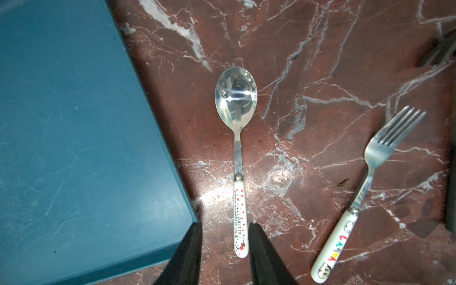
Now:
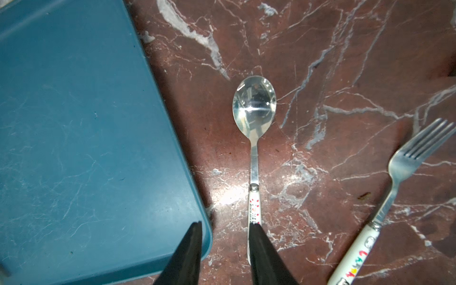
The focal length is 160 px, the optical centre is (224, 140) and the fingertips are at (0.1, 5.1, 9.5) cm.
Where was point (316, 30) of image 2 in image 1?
[294, 22]
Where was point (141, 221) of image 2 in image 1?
[126, 216]
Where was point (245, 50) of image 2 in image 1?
[226, 42]
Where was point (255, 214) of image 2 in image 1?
[239, 204]
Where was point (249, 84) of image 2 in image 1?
[229, 74]
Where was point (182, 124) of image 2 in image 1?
[166, 116]
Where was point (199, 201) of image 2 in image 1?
[185, 194]
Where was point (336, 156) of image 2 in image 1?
[316, 145]
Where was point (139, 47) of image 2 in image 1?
[119, 38]
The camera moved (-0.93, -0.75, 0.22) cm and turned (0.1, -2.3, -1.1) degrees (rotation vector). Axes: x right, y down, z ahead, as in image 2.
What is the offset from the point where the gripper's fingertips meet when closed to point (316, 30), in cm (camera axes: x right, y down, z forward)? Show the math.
Match in image 1: (294, 22)
Lens distortion: small
Corrected for the turn = (294, 22) rotated by (-0.1, 2.3, 1.1) degrees = (304, 22)
Shift in x = 304 - 316 = -12 px
Pixels from centre = 304 - 224 = 80 px
Depth = (focal length * move right - pixels from centre * move ahead) / shift = (160 * (-0.93) - 80 * 0.22) / (-12) = (-148.8 - 17.6) / (-12) = -166.4 / (-12) = 13.9 cm
Right of the camera ≈ 8.1 cm
Down from the camera ≈ -8.9 cm
From the fingertips = (right, down, depth) - fingertips = (8.1, -8.9, 13.9) - (0.1, 5.1, 9.5) = (8.0, -14.0, 4.4) cm
Would closing now pinch that exact spot? no
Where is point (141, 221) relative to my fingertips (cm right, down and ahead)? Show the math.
Match in image 1: (126, 216)
Lens distortion: small
Corrected for the turn = (126, 216) rotated by (-0.1, 2.3, 1.1) degrees = (133, 213)
Shift in x = 133 - 141 = -8 px, too small to triangulate
Depth ≈ 17.5 cm
Right of the camera ≈ -9.1 cm
Down from the camera ≈ 8.3 cm
From the fingertips = (right, down, depth) - fingertips = (-9.1, 8.3, 17.5) - (0.1, 5.1, 9.5) = (-9.2, 3.2, 8.0) cm
Would closing now pinch that exact spot? no
